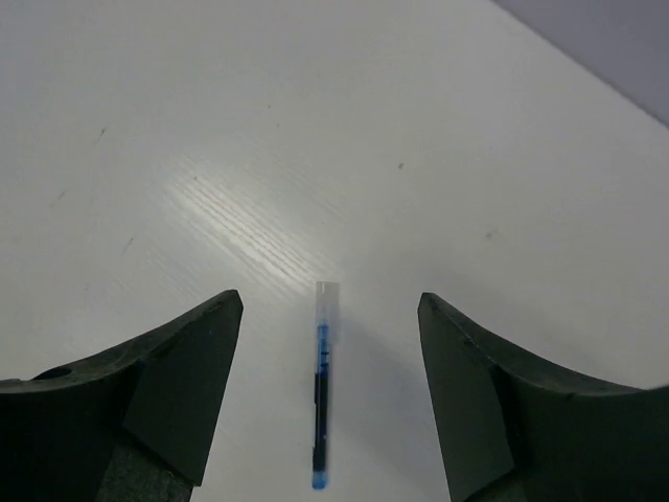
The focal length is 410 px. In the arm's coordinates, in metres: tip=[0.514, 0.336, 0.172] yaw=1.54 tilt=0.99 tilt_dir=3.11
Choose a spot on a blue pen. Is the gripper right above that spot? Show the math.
Blue pen: pixel (326, 290)
Where the gripper would land: (339, 299)
Offset right in the image ≈ -0.009 m
Offset up in the image ≈ 0.007 m
Image right, in the arm's axes = (cos(yaw), sin(yaw)) = (cos(1.54), sin(1.54)) = (0.031, 1.000)
Image up, in the arm's axes = (-sin(yaw), cos(yaw)) = (-1.000, 0.031)
Move = offset right × image right + offset up × image up = -0.009 × (0.031, 1.000) + 0.007 × (-1.000, 0.031) = (-0.007, -0.009) m
Target = tip + move = (0.514, 0.336) + (-0.007, -0.009) = (0.507, 0.327) m
Length of the move = √((-0.007)² + (-0.009)²) = 0.011 m
Lined up (within 0.02 m)? 0.011 < 0.02, so yes
